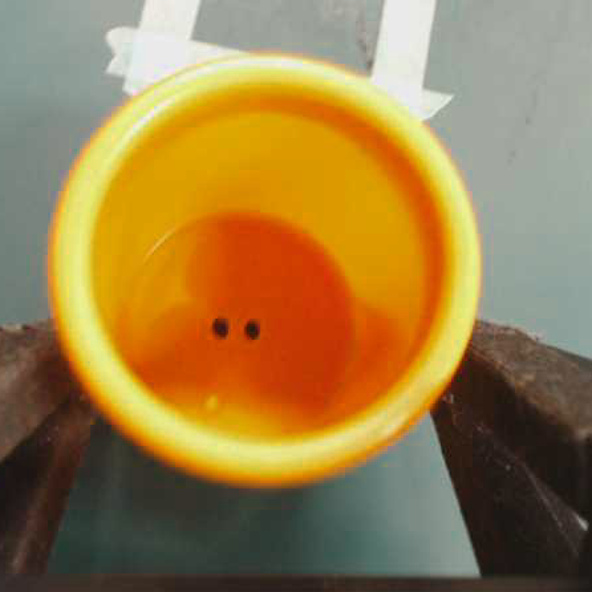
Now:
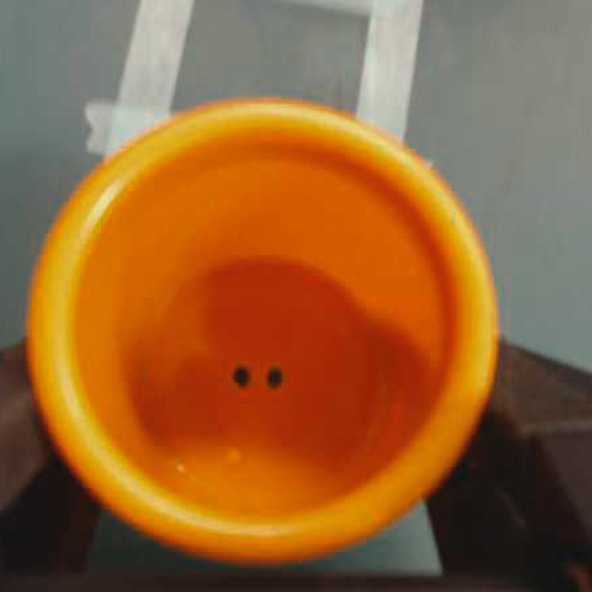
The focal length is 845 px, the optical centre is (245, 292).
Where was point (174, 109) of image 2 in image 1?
[195, 35]
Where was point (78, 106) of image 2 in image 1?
[100, 33]
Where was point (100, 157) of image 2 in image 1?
[120, 81]
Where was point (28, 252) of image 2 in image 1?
[50, 174]
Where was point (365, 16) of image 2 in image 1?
out of view
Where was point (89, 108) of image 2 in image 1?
[111, 33]
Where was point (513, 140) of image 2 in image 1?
[535, 67]
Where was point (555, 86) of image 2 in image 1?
[577, 16]
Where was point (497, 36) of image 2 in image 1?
out of view
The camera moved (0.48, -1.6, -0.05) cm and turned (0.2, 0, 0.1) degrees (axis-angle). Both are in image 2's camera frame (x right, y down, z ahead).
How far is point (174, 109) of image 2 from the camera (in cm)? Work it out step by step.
In image 1: (195, 35)
Lens distortion: small
Corrected for the turn = (195, 35) rotated by (-0.2, 0, -0.1) degrees = (195, 38)
Disparity in y = 38 - 109 = -71 px
Pixels from centre = 38 - 292 = -254 px
Depth = (focal length * move down - pixels from centre * move ahead) / disparity = (845 * (-1.6) - (-254) * (-0.05)) / (-71) = (-1352 - 12.7) / (-71) = -1364.7 / (-71) = 19.2 cm
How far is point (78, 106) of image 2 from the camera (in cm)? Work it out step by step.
In image 1: (100, 33)
Lens distortion: small
Corrected for the turn = (100, 33) rotated by (-0.2, 0, -0.1) degrees = (100, 36)
Disparity in y = 36 - 106 = -70 px
Pixels from centre = 36 - 292 = -256 px
Depth = (focal length * move down - pixels from centre * move ahead) / disparity = (845 * (-1.6) - (-256) * (-0.05)) / (-70) = (-1352 - 12.8) / (-70) = -1364.8 / (-70) = 19.5 cm
